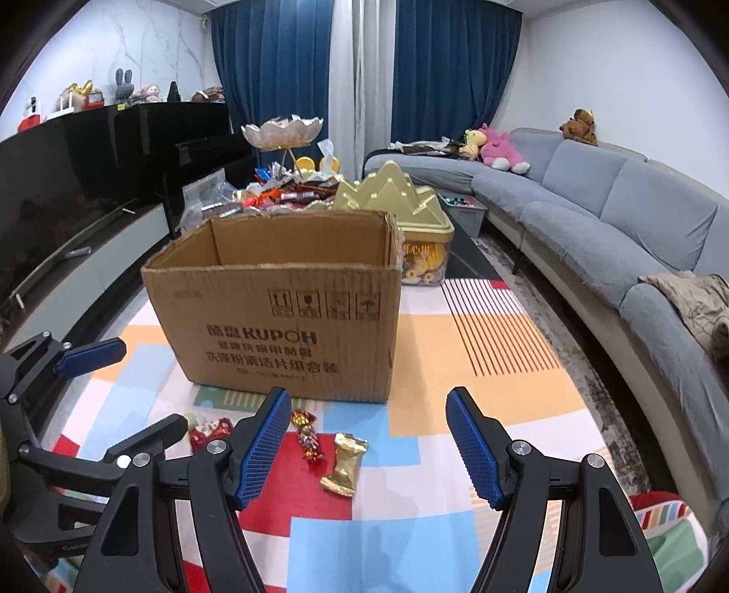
The depth at the gold wrapper @ (343, 463) is 213mm.
The estimated depth of the colourful floor mat @ (496, 347) from the camera is 343mm.
Along the camera's viewing axis, the cardboard box @ (283, 315) is 207mm out.
Comparing the spot at (408, 118) and the spot at (156, 265), the more distant object is the spot at (408, 118).
The real-world distance between the cardboard box @ (283, 315) and the gold wrapper @ (343, 463) is approximately 132mm.
From where the picture was taken, the spot at (510, 175) is about 1668mm away.
